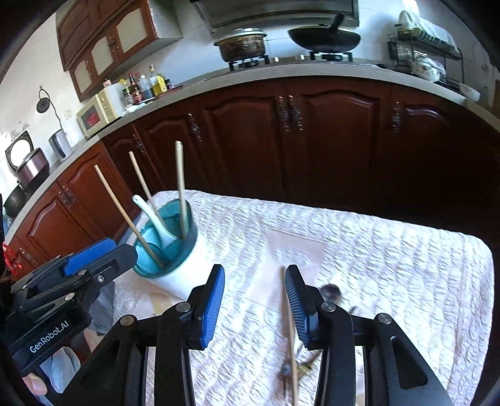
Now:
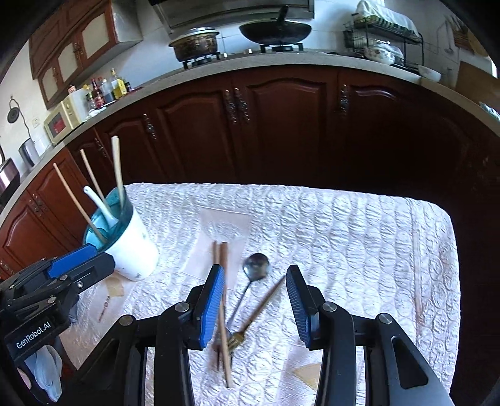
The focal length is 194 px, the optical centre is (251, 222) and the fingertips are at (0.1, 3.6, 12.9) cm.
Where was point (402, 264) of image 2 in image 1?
[451, 299]
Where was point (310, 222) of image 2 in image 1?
[380, 255]
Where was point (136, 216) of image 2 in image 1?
[200, 237]
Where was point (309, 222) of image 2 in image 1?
[380, 254]
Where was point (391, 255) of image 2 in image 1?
[443, 290]
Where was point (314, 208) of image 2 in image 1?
[386, 241]
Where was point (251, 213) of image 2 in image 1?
[325, 241]
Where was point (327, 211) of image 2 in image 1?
[396, 245]
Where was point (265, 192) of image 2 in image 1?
[340, 220]
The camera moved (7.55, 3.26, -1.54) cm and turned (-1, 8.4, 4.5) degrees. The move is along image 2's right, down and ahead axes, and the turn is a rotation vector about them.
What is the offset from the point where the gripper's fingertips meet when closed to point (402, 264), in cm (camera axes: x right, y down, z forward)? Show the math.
Match in image 1: (451, 299)
Lens distortion: too large to triangulate
Estimated depth ≈ 22.9 cm
Right of the camera ≈ 23.8 cm
Down from the camera ≈ 6.7 cm
From the fingertips = (right, down, depth) - fingertips = (23.8, 6.7, 22.9) - (0.1, 3.6, 12.9) = (23.7, 3.1, 10.0) cm
Between the fingers? no
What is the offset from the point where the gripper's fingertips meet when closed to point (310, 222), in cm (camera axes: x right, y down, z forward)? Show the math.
Match in image 1: (380, 255)
Lens distortion: too large to triangulate
Estimated depth ≈ 29.8 cm
Right of the camera ≈ 9.4 cm
Down from the camera ≈ 0.0 cm
From the fingertips = (right, down, depth) - fingertips = (9.4, 0.0, 29.8) - (0.1, 3.6, 12.9) = (9.3, -3.6, 16.9) cm
Between the fingers? no
